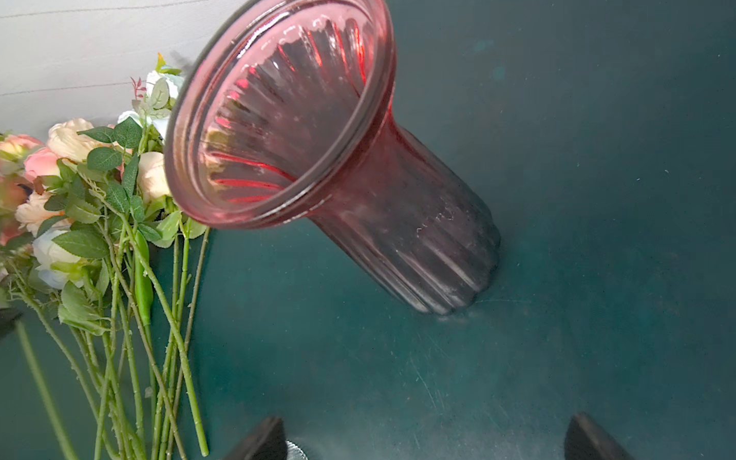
Along the viewing axis, the surface at column 623, row 334 lies beyond the surface at column 377, row 234 by 43 millimeters.
For the red ribbed vase seen at column 395, row 218 versus the surface at column 651, row 71, closer to the camera is the red ribbed vase seen at column 395, row 218.
From the viewpoint of this photo, the surface at column 278, row 382 is 356 millimeters away.
Along the camera's viewing axis, the surface at column 365, row 227 is 174 millimeters out.
The depth of the surface at column 606, row 117 is 280 millimeters.
Along the camera's viewing axis, the surface at column 565, row 339 is 241 millimeters out.
The estimated distance from the red ribbed vase seen at column 395, row 218 to the surface at column 365, row 227 is 17 millimeters.
